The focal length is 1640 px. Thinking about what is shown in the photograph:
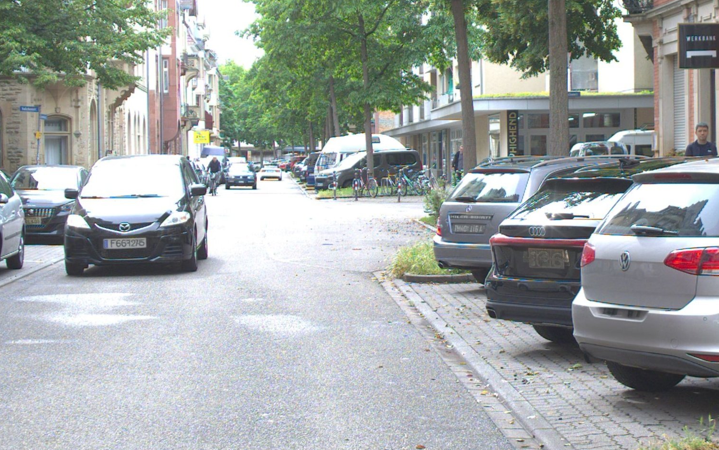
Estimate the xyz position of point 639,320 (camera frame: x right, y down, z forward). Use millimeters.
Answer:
(1586, 535, 9251)

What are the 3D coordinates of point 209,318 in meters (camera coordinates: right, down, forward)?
(-1.44, 0.89, 15.65)

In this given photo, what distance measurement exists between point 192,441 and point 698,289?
114 inches

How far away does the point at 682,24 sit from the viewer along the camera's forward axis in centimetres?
3353

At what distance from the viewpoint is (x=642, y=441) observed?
28.4 feet

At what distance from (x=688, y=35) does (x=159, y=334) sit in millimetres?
20973

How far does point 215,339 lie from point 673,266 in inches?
230

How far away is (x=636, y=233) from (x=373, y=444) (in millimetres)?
1997

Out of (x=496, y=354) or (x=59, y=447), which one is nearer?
(x=59, y=447)

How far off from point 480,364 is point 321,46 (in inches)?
1919

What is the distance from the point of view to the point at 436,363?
40.2 ft

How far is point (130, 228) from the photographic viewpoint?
21.8 m

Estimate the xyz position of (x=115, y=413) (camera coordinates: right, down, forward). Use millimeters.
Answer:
(-1467, 1123, 9877)

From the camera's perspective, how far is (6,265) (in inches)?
817

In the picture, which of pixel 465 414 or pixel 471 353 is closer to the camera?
pixel 465 414

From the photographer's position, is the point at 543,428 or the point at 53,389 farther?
the point at 53,389

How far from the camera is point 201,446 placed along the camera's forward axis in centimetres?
879

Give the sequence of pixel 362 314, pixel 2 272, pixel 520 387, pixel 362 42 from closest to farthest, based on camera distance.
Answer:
pixel 520 387
pixel 362 314
pixel 2 272
pixel 362 42

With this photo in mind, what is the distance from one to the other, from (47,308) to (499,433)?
882cm

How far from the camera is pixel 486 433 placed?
9.24 metres

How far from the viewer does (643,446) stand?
8569 millimetres

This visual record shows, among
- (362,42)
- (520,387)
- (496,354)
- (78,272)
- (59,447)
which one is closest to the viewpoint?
(59,447)

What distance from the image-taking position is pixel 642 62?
188 ft
